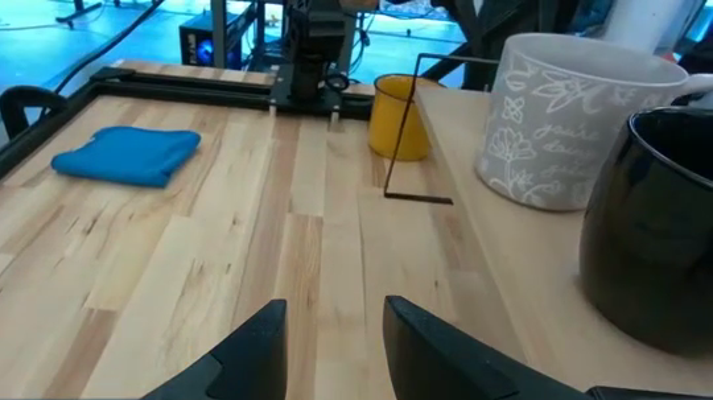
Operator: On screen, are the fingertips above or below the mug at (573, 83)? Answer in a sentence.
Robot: In the photo, the fingertips are below the mug at (573, 83).
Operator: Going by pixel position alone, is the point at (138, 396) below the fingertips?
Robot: Yes.
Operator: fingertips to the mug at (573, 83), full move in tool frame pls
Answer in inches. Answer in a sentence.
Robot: In the gripper frame, the offset from the fingertips to the mug at (573, 83) is 5.9 inches to the right, 2.3 inches up and 6.5 inches forward.
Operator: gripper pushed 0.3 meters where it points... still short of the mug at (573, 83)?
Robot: no
